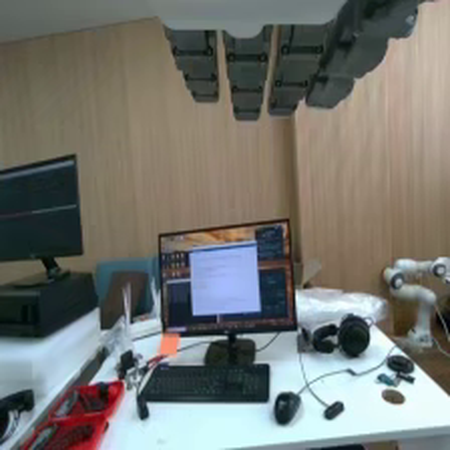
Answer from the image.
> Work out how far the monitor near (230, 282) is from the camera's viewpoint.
around 107.2 cm
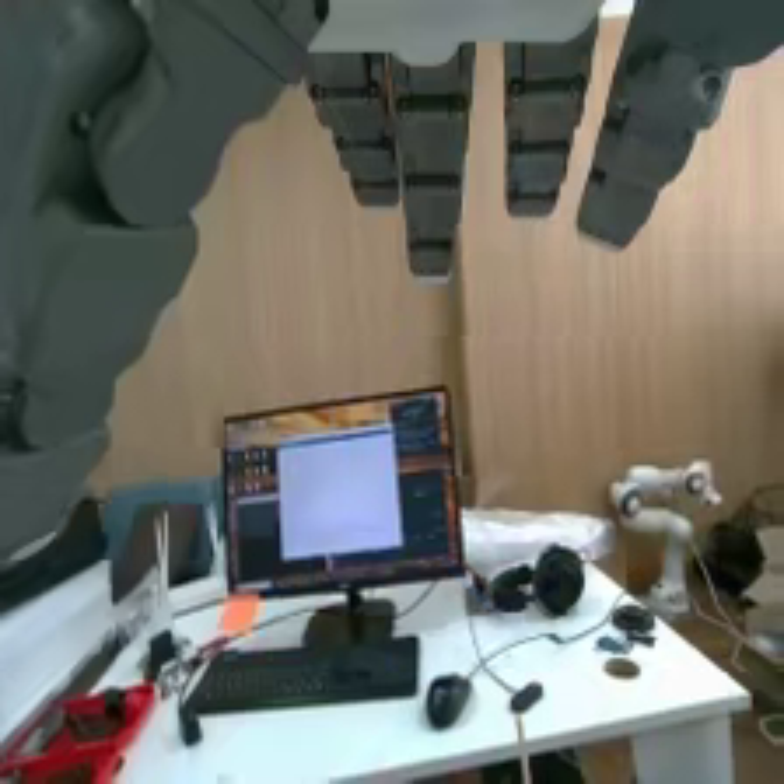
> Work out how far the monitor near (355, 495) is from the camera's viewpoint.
around 107.3 cm
